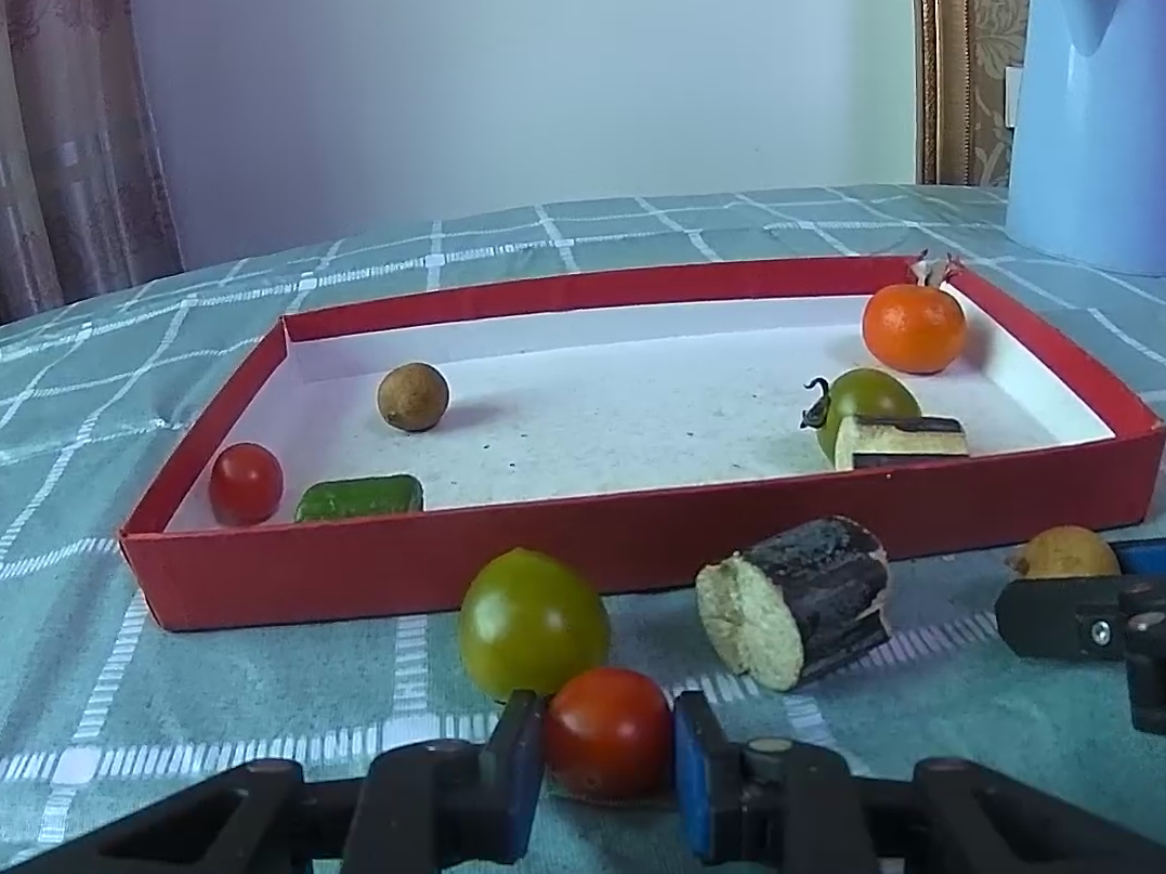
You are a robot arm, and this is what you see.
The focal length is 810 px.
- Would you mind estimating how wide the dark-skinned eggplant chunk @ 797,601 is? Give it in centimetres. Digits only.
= 4.5
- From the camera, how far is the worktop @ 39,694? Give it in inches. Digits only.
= 7.3
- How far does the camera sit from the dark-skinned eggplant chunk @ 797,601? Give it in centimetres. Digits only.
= 16.8
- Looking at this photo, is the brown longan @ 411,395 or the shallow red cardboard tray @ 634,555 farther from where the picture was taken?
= brown longan
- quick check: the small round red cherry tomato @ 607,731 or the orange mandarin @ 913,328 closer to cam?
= small round red cherry tomato
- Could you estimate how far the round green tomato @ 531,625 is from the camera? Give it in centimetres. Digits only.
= 17.2
